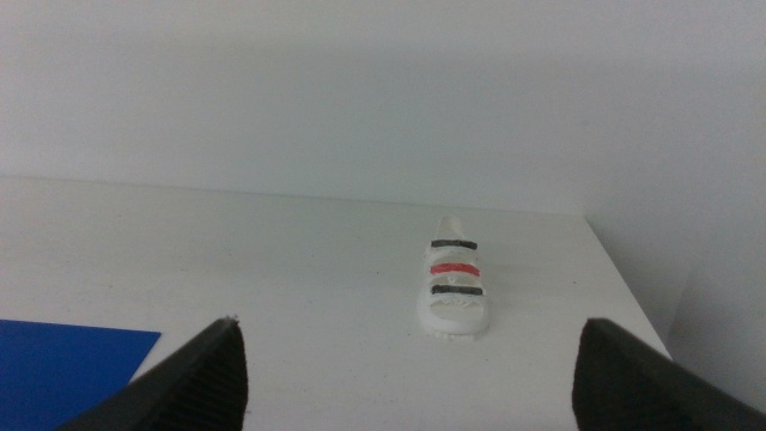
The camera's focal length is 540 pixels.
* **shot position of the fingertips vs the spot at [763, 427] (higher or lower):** higher
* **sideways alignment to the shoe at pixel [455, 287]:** 5.0 cm to the right
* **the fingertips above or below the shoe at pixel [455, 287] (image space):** below
